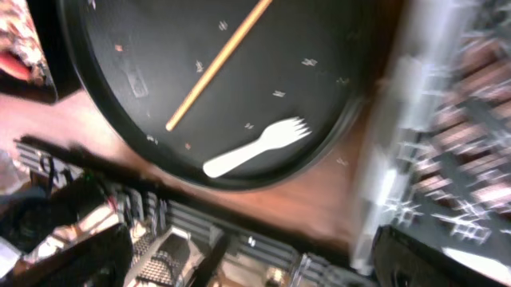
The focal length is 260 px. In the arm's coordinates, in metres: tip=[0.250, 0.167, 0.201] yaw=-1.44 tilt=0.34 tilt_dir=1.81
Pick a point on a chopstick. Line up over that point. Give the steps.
Chopstick: at (215, 59)
Where the gripper would land: (320, 94)
Gap right in the picture ≈ -0.118 m
Gap up in the picture ≈ 0.028 m
Picture right, in the arm's axes = (cos(yaw), sin(yaw)) = (cos(-1.44), sin(-1.44)) = (0.130, -0.991)
Picture up, in the arm's axes = (-sin(yaw), cos(yaw)) = (0.991, 0.130)
Move = gap right * picture right + gap up * picture up = -0.118 * (0.130, -0.991) + 0.028 * (0.991, 0.130) = (0.012, 0.121) m
New position = tip + move = (0.250, 0.167) + (0.012, 0.121) = (0.262, 0.288) m
Length of the move = sqrt(0.012^2 + 0.121^2) = 0.122 m
Lined up before the move (within 0.02 m)? 0.122 >= 0.02, so no
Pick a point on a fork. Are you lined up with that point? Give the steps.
Fork: at (257, 147)
Where the gripper would land: (320, 94)
Gap right in the picture ≈ -0.068 m
Gap up in the picture ≈ -0.074 m
Picture right, in the arm's axes = (cos(yaw), sin(yaw)) = (cos(-1.44), sin(-1.44)) = (0.130, -0.991)
Picture up, in the arm's axes = (-sin(yaw), cos(yaw)) = (0.991, 0.130)
Move = gap right * picture right + gap up * picture up = -0.068 * (0.130, -0.991) + (-0.074) * (0.991, 0.130) = (-0.082, 0.058) m
New position = tip + move = (0.250, 0.167) + (-0.082, 0.058) = (0.168, 0.225) m
Length of the move = sqrt((-0.082)^2 + 0.058^2) = 0.100 m
Lined up (within 0.02 m)? 0.100 >= 0.02, so no
